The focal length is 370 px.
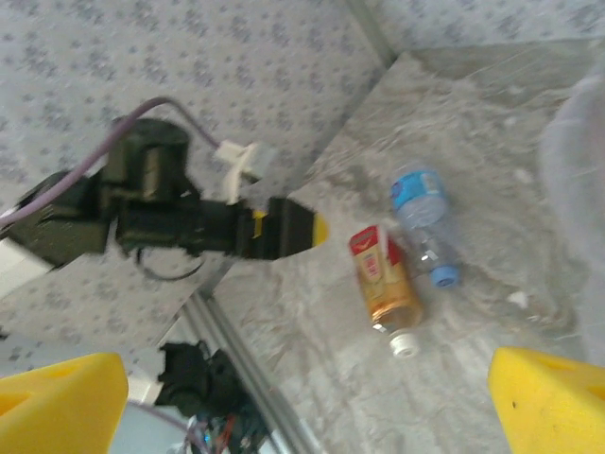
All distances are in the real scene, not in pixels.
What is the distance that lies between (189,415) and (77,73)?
0.575 meters

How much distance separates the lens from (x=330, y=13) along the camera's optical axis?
79.8cm

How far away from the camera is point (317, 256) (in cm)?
66.4

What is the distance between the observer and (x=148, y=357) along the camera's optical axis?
50.7cm

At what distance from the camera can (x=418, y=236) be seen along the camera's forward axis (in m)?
0.551

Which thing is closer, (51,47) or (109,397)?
(109,397)

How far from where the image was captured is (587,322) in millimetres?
367

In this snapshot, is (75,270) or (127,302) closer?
(75,270)

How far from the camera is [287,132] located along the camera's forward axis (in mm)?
844

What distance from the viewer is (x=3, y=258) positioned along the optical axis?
1.044ft

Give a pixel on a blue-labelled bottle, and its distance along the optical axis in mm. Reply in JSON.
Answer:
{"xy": [425, 222], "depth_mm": 509}

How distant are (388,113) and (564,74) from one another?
0.306m

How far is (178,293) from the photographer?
2.754 ft

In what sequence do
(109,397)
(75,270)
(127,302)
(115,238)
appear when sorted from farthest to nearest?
(127,302), (75,270), (115,238), (109,397)

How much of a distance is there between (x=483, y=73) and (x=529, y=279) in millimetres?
411

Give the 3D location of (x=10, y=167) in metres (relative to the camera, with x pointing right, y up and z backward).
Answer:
(-0.485, 0.099, -0.605)

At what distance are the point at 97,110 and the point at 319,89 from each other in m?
0.462

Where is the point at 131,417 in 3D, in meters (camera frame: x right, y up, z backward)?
(-0.350, -0.387, -0.743)

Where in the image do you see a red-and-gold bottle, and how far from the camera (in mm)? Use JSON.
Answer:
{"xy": [383, 279], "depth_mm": 469}
